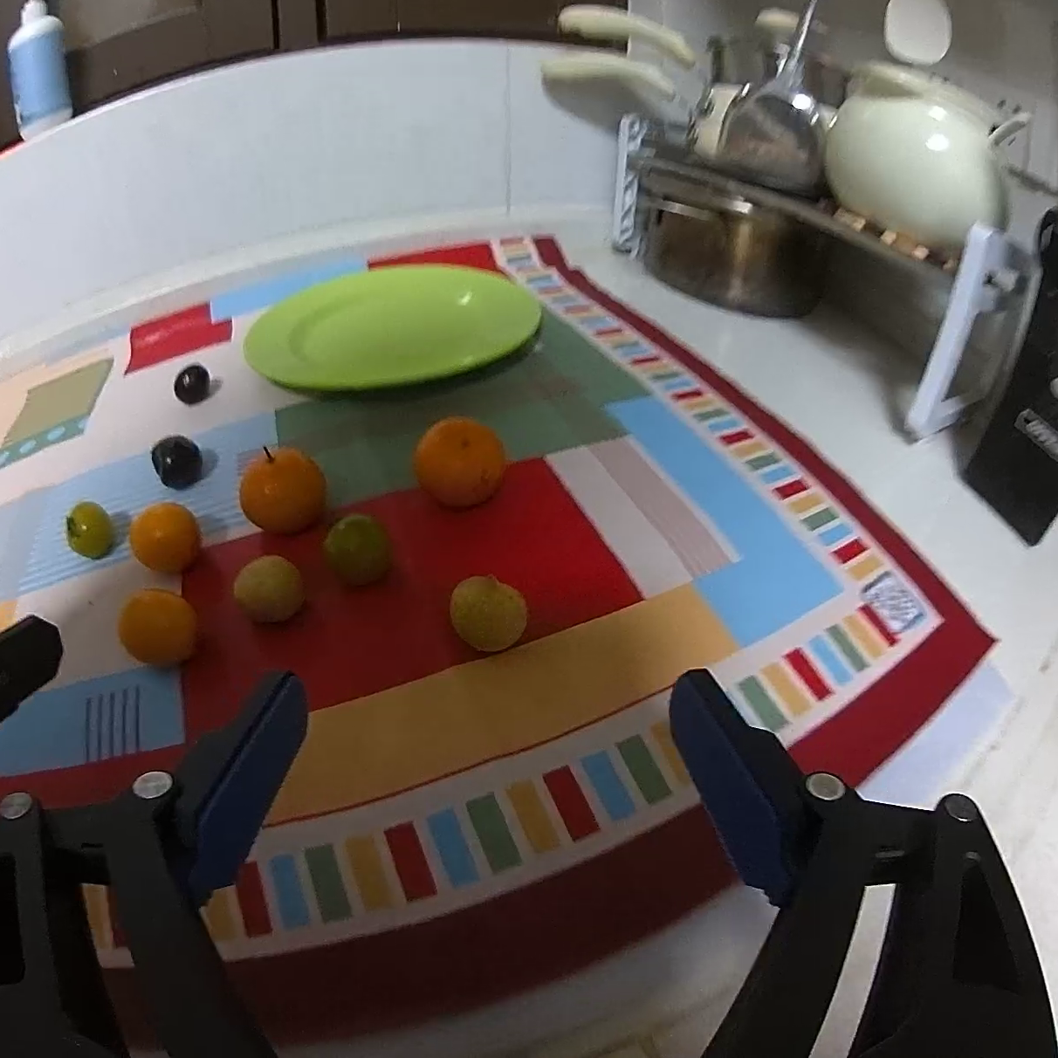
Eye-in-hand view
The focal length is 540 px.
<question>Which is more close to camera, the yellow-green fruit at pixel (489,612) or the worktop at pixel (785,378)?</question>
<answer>the yellow-green fruit</answer>
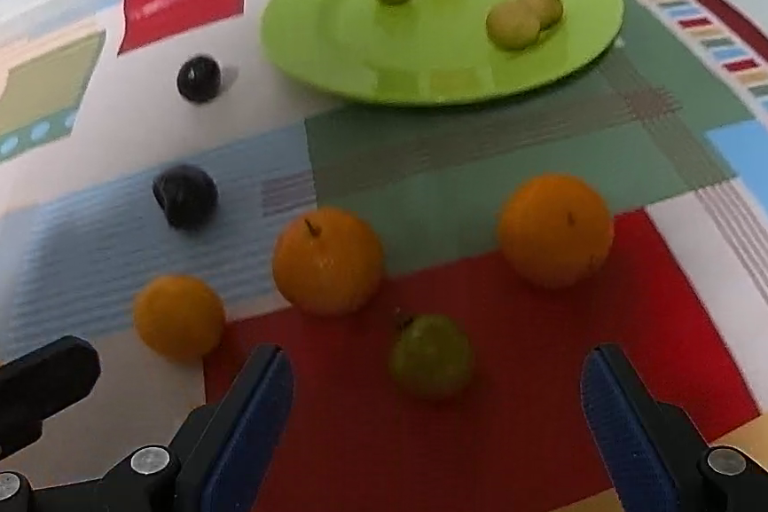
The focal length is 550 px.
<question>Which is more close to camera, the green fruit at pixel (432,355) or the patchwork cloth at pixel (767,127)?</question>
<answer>the green fruit</answer>
